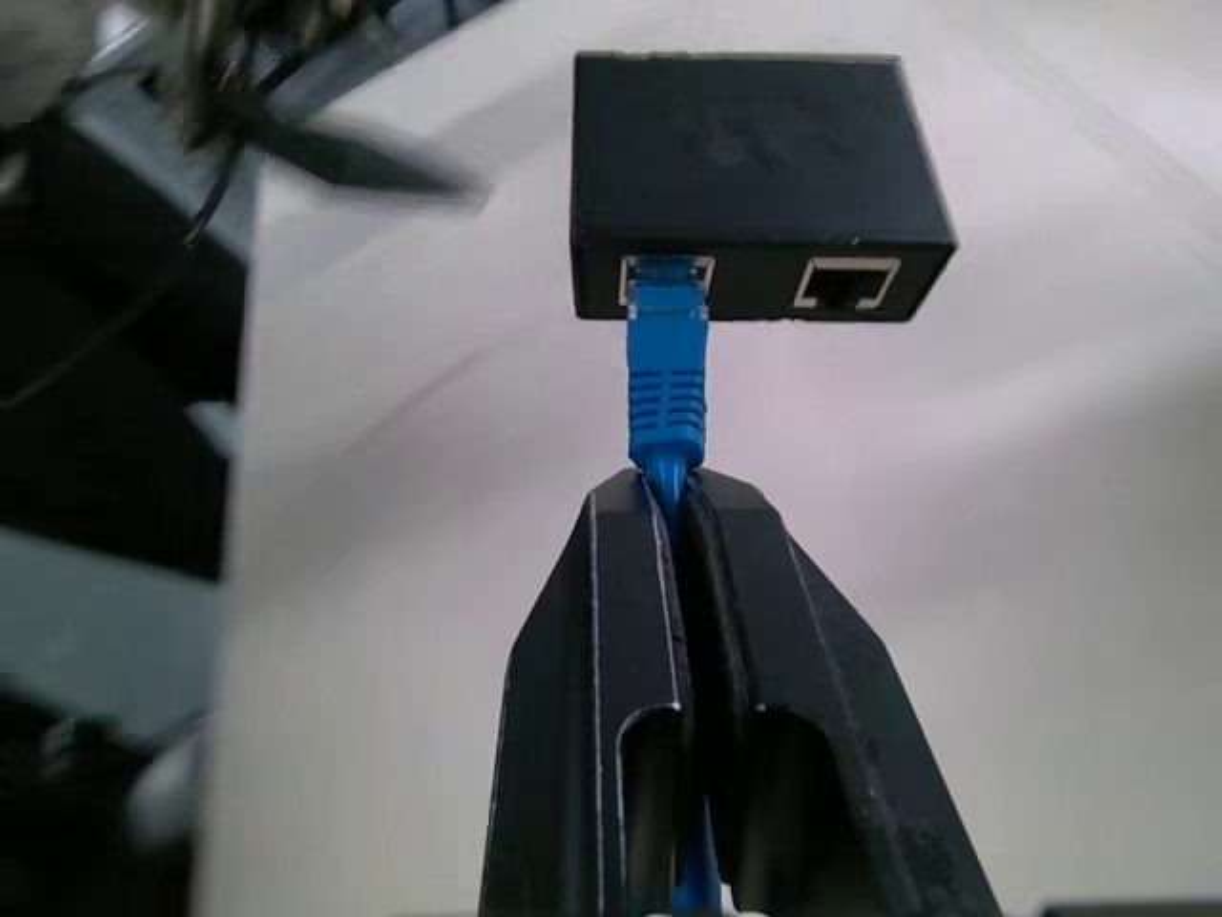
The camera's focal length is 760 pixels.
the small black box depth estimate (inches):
4
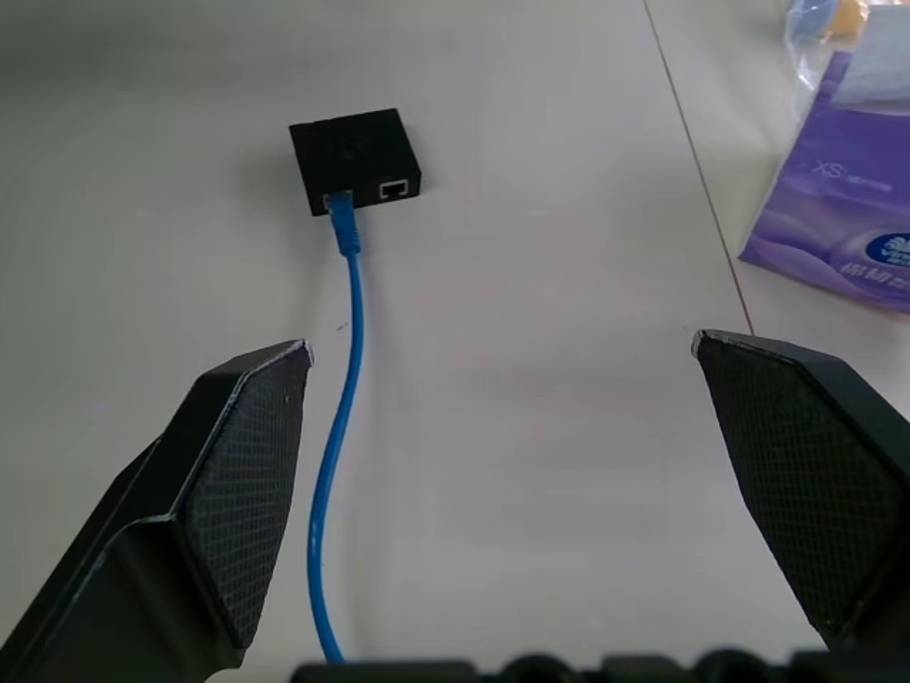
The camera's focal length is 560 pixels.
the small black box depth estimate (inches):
11
